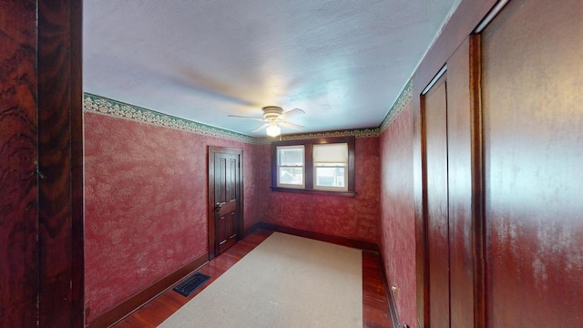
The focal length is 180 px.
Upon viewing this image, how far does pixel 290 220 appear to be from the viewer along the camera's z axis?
400 cm

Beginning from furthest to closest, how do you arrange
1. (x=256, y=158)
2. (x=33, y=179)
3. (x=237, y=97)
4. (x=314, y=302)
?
(x=256, y=158)
(x=314, y=302)
(x=237, y=97)
(x=33, y=179)

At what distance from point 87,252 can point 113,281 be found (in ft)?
1.42

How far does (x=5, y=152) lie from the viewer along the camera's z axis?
0.31m

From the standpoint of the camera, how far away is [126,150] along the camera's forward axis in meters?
2.01

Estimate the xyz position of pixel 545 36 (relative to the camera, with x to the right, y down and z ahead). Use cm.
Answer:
(44, -22, 31)

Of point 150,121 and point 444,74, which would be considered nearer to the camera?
point 444,74

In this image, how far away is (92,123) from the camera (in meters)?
1.75

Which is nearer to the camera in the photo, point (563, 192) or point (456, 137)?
point (563, 192)

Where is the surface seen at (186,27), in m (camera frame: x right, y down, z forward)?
(-0.53, -0.69, 0.90)

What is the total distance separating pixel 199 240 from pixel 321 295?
6.61 feet

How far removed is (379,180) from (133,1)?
348cm

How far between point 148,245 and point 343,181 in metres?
3.23

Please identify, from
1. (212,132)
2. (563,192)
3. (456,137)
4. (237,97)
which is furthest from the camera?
(212,132)

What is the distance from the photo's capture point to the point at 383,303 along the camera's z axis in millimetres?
2121

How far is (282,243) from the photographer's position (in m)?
3.57

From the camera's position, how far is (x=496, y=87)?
41cm

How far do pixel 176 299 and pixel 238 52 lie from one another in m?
2.81

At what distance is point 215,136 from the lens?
3197 millimetres

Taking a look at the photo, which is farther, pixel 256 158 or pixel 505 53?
pixel 256 158

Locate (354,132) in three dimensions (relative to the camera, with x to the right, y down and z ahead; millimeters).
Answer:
(1221, -606, 3443)

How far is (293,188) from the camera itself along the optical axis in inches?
158

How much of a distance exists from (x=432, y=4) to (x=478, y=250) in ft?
3.19
